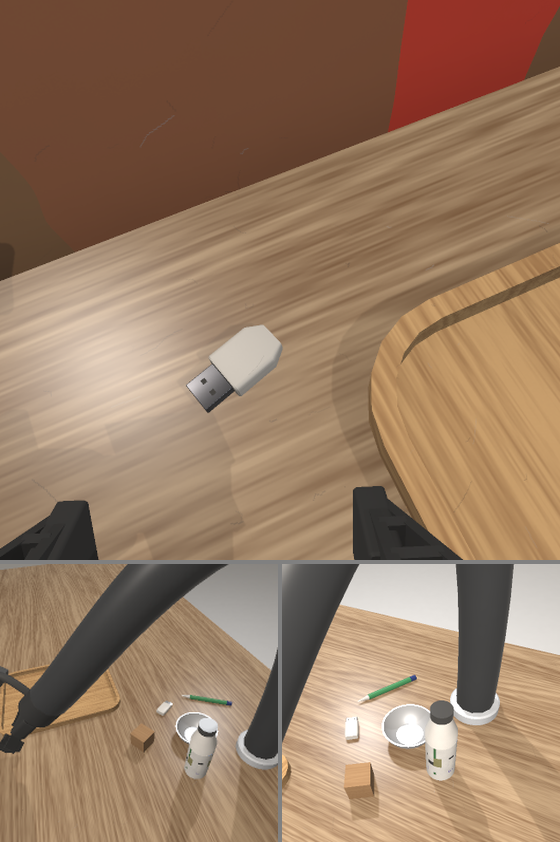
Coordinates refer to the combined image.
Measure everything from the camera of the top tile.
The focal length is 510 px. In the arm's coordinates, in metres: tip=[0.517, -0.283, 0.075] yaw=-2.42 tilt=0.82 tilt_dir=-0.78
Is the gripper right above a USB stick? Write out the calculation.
USB stick: at (237, 366)
Spot straight below the gripper: (258, 540)
Offset right in the image ≈ -0.004 m
Offset up in the image ≈ 0.054 m
Image right, in the arm's axes = (cos(yaw), sin(yaw)) = (cos(-2.42), sin(-2.42)) = (-0.751, -0.661)
Image up, in the arm's axes = (-sin(yaw), cos(yaw)) = (0.661, -0.751)
Move = offset right · image right + offset up · image up = -0.004 · (-0.751, -0.661) + 0.054 · (0.661, -0.751) = (0.039, -0.038) m
New position = tip + move = (0.517, -0.283) + (0.039, -0.038) = (0.556, -0.321) m
Length of the move = √(0.039² + (-0.038)²) = 0.054 m
Lined up (within 0.02 m)? 0.054 ≥ 0.02, so no
